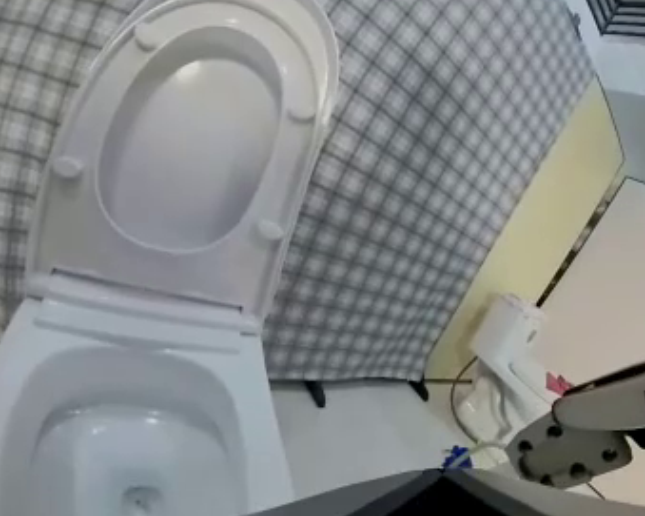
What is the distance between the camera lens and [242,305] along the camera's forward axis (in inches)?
19.67

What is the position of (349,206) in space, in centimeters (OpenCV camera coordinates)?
(6.9, -14.0, 80.4)

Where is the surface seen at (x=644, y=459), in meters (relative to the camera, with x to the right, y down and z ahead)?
(1.534, 0.979, 0.594)

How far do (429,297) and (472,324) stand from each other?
0.374 metres

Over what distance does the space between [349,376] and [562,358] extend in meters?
1.268

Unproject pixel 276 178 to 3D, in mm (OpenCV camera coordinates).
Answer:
(-71, -120, 460)

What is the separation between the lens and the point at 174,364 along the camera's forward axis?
1.316ft

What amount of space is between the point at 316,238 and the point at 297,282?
5.38 inches

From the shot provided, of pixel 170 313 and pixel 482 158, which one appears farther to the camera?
pixel 482 158

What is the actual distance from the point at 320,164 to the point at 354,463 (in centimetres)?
86.5

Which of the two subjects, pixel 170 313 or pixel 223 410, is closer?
pixel 223 410

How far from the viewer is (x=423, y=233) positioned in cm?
92.0

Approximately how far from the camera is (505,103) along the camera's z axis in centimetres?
79.6

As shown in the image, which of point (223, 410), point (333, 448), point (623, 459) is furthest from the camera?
point (333, 448)

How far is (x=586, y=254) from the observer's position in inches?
49.25

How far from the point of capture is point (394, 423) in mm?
978

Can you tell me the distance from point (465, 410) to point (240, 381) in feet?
3.826

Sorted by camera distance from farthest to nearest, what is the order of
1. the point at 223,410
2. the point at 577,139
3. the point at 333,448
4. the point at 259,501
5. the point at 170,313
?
the point at 577,139 → the point at 333,448 → the point at 170,313 → the point at 223,410 → the point at 259,501

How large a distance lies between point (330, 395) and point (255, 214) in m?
0.816

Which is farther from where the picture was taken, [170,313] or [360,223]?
[360,223]

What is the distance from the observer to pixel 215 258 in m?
0.457

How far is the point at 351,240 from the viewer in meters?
0.848

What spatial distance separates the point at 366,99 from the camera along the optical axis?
2.288ft
